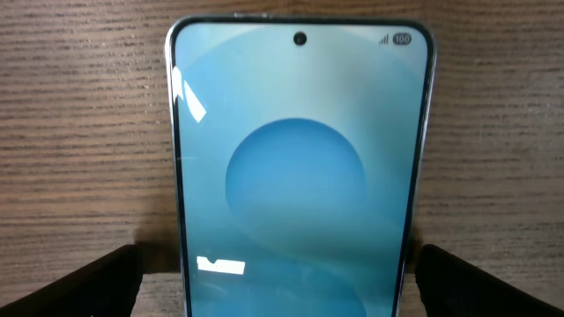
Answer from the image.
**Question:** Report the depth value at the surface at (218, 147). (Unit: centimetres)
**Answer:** 8 cm

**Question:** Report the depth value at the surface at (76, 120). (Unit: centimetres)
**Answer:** 9 cm

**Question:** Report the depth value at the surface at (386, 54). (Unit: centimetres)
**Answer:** 8 cm

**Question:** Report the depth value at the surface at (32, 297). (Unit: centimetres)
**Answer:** 6 cm

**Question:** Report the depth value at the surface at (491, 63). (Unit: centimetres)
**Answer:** 8 cm

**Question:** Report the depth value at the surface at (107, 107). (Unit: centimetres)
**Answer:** 9 cm

